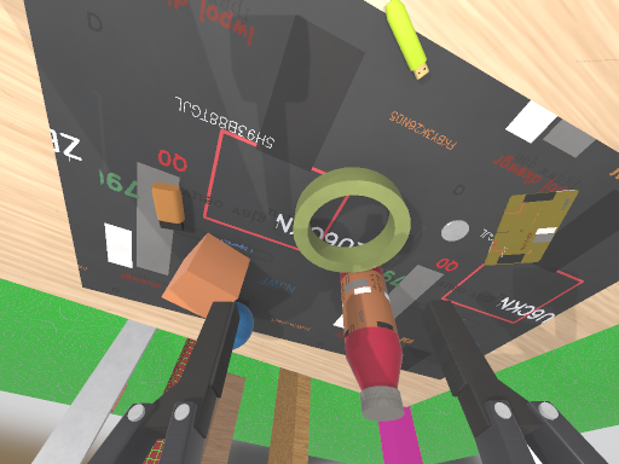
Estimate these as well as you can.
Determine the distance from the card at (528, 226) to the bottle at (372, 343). roughly 18.6 centimeters
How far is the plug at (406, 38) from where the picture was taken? roughly 15.4 centimeters
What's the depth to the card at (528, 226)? roughly 24.2 centimeters
